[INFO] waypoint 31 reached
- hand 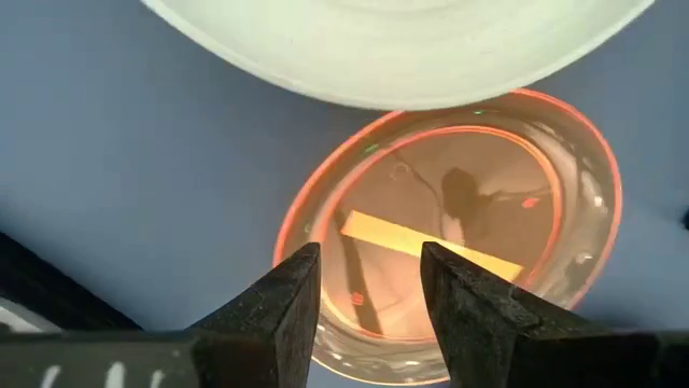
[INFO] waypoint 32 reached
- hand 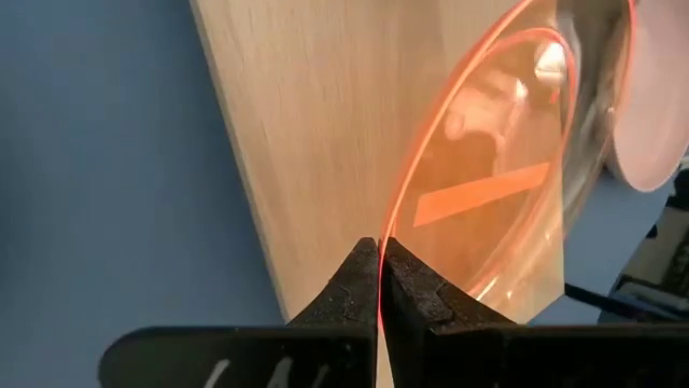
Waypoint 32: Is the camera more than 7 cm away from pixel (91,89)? Yep
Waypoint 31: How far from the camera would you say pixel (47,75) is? 11 cm
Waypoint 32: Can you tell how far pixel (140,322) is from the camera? 15 cm
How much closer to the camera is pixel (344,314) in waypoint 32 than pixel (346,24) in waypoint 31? 5 cm
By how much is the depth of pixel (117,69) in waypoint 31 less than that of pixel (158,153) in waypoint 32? 3 cm
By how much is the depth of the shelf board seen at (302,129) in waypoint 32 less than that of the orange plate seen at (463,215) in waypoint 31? 3 cm
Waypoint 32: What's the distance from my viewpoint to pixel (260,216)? 13 cm
